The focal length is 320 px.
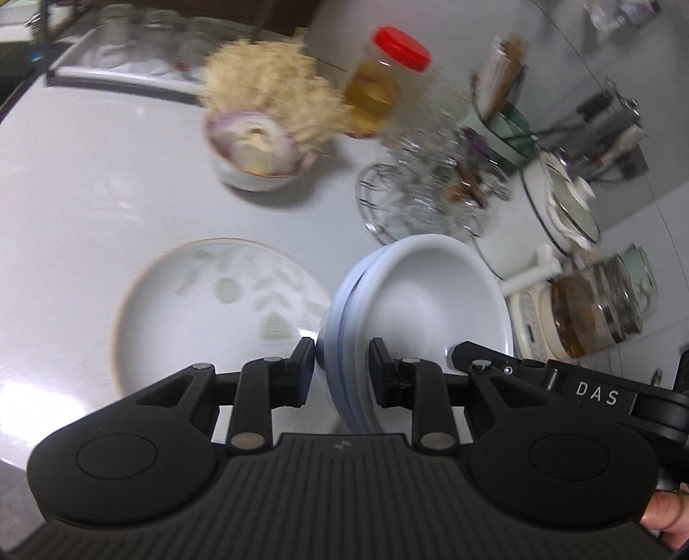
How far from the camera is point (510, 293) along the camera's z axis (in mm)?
457

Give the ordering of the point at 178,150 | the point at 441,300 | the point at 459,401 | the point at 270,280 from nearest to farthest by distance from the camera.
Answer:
the point at 459,401 → the point at 441,300 → the point at 270,280 → the point at 178,150

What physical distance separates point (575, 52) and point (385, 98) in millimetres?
380

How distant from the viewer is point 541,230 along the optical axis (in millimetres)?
411

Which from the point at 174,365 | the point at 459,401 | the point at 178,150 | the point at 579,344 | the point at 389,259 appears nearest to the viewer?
the point at 459,401

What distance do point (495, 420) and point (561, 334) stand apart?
0.515 metres

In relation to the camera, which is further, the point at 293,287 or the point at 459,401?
the point at 293,287

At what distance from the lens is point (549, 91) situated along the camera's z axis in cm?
44.6

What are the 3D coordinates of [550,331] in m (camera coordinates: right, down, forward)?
(0.356, 0.104, 0.462)

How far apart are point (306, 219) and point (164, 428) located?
317mm

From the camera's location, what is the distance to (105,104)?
27.5 centimetres

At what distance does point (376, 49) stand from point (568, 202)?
1.149 feet

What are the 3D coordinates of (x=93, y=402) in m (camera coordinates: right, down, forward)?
(-0.199, 0.106, 0.183)

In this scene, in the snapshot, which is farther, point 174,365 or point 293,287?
point 293,287

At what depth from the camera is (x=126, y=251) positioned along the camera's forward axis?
245 mm

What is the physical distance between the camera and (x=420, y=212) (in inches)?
13.59

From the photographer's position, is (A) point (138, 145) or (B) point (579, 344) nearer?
(A) point (138, 145)

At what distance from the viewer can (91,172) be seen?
24.5cm

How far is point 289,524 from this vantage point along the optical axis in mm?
38

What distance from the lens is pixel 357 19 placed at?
37.2 centimetres

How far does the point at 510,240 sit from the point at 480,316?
0.340 m

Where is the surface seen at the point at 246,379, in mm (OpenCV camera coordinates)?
(-28, 32, 88)

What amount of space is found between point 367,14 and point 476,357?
469mm
